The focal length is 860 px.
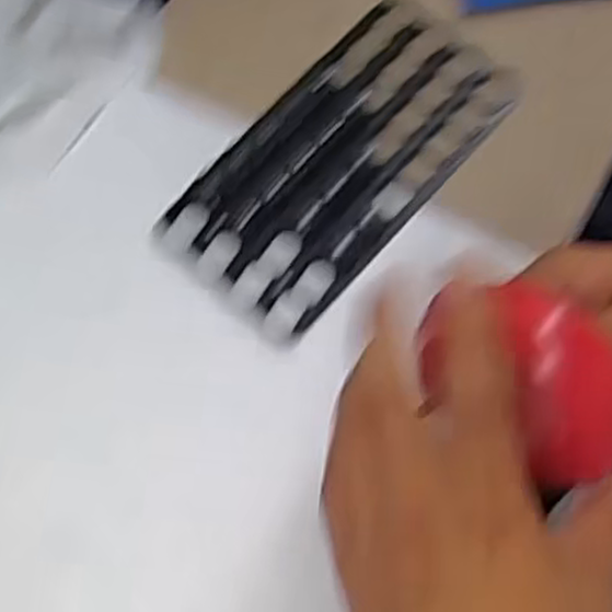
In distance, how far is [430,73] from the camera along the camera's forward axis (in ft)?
1.535

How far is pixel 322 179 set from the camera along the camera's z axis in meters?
0.438

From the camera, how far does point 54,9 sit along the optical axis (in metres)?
0.448

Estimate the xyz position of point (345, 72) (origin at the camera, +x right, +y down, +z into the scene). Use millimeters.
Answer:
(22, -128, 465)

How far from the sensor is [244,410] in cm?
41.7

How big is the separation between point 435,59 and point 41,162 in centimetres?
22.1

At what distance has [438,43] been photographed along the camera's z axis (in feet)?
1.558

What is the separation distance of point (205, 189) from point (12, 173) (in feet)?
0.330

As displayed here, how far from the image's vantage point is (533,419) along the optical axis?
0.295m

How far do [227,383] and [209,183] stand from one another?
0.105m

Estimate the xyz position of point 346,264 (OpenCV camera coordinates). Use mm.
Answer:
(20, -21, 433)

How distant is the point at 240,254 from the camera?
43.7 cm

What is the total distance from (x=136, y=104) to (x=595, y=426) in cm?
28.8

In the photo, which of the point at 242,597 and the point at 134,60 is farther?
the point at 134,60

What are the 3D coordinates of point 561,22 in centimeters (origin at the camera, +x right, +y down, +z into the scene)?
(14.6, -16.2, 48.5)

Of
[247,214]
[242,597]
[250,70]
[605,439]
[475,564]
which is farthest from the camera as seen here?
[250,70]

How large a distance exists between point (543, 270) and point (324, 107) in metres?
0.172

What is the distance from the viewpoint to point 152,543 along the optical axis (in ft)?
1.312

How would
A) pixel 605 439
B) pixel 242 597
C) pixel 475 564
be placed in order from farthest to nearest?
pixel 242 597 → pixel 605 439 → pixel 475 564

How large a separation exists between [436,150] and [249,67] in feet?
0.544

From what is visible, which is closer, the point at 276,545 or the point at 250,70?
the point at 276,545

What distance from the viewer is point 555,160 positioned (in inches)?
21.95

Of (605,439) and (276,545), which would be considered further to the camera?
(276,545)
